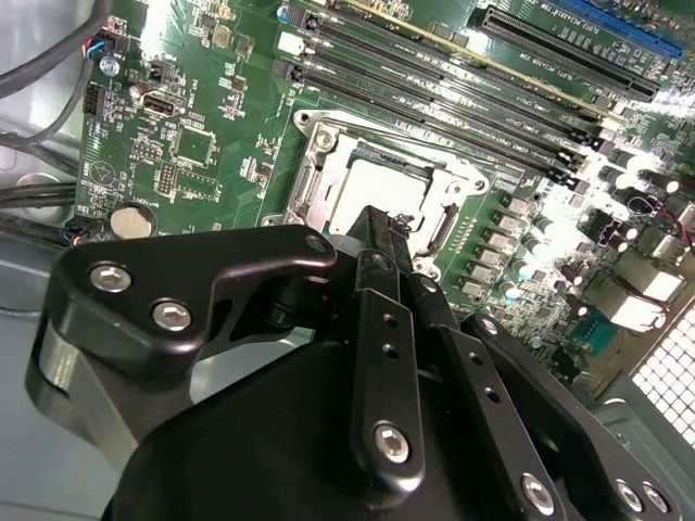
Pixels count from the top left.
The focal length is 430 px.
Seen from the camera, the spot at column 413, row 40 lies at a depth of 18.7 cm.
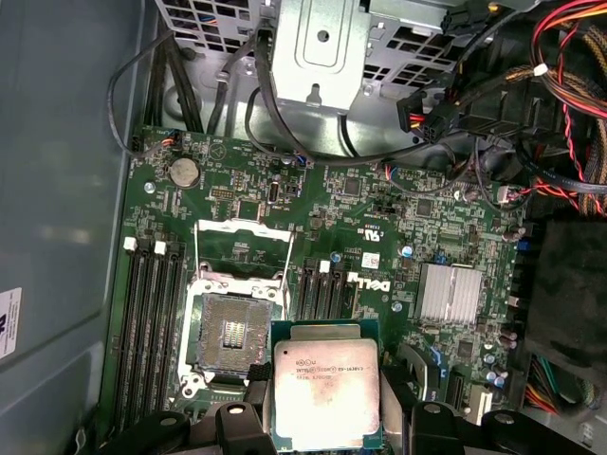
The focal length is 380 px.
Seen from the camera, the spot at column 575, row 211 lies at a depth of 25.3 cm.
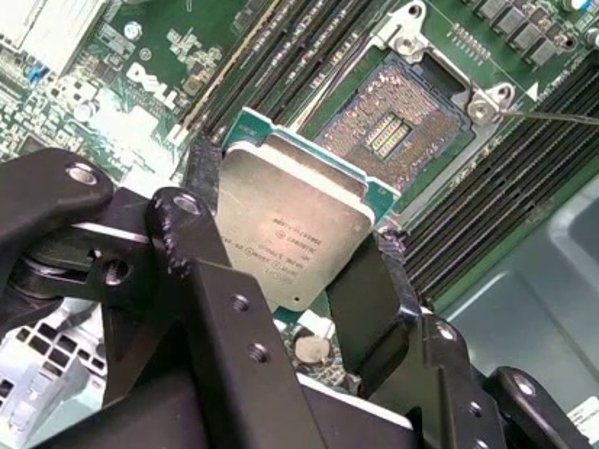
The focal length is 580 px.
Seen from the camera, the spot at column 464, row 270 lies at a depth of 30.5 cm.
